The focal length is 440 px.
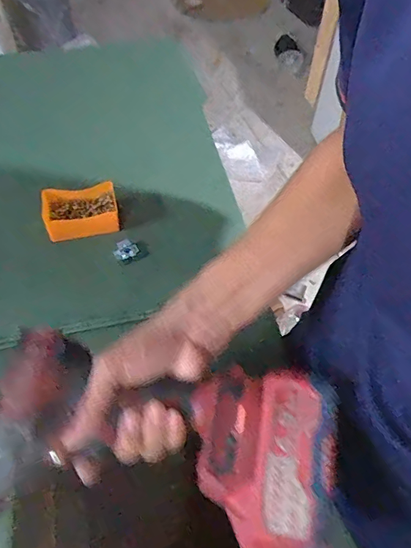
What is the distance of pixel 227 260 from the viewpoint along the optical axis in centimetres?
37.4

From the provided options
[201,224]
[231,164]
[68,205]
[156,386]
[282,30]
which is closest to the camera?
[156,386]

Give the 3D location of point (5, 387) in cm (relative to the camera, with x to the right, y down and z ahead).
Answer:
(-14.7, 8.3, 32.3)

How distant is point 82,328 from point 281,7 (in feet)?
7.09

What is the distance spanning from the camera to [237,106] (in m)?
2.00

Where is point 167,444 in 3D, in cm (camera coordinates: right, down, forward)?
(-2.8, 12.6, 32.5)

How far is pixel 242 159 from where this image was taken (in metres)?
1.68

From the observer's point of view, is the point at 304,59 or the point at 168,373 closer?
the point at 168,373

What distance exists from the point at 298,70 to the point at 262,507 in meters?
2.20

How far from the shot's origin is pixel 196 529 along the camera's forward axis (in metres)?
0.61

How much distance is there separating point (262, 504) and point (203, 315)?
0.14 meters

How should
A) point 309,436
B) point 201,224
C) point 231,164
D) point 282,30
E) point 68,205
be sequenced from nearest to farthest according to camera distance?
1. point 309,436
2. point 68,205
3. point 201,224
4. point 231,164
5. point 282,30

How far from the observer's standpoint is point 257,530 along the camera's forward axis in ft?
0.89

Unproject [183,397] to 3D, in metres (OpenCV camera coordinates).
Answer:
(-0.016, 0.092, 0.329)

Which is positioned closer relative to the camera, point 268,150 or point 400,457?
point 400,457

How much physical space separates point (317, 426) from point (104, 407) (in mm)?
150

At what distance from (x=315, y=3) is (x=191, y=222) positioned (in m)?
1.96

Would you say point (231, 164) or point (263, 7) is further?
point (263, 7)

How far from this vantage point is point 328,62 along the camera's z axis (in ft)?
5.47

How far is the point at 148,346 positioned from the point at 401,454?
0.19 metres

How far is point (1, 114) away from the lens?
1.727ft

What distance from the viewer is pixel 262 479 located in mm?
284

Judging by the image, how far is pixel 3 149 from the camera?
0.58 m
